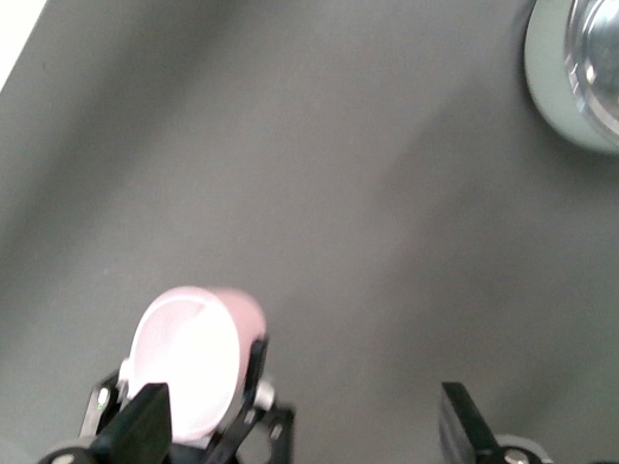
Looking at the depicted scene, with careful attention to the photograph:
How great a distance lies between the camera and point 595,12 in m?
0.490

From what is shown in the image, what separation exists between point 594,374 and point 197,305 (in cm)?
60.8

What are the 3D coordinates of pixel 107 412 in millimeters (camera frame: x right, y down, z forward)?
(-131, 117, 298)

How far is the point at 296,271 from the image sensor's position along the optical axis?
0.644 metres

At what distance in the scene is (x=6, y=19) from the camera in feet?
1.954

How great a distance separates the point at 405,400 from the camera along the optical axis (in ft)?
2.239

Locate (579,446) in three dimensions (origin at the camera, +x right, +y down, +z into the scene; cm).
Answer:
(41.1, 32.7, 67.2)

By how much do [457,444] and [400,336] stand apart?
546mm

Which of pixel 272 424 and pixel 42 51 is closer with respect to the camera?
pixel 272 424

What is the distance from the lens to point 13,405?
2.518 feet

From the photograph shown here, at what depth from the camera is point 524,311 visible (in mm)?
624

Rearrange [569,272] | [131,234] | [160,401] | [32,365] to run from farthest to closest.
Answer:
1. [32,365]
2. [131,234]
3. [569,272]
4. [160,401]

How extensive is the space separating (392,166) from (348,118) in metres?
0.082

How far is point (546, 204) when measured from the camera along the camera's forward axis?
1.902ft

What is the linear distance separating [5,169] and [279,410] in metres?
0.563

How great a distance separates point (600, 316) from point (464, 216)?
243 millimetres

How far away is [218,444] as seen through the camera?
318 millimetres

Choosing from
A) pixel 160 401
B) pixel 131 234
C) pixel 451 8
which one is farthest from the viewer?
pixel 131 234

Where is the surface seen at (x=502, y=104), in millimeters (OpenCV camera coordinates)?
(237, -156, 554)

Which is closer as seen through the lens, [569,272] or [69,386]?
[569,272]

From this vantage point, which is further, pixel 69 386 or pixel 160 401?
pixel 69 386

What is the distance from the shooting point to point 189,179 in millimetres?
625

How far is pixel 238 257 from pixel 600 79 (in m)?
0.499
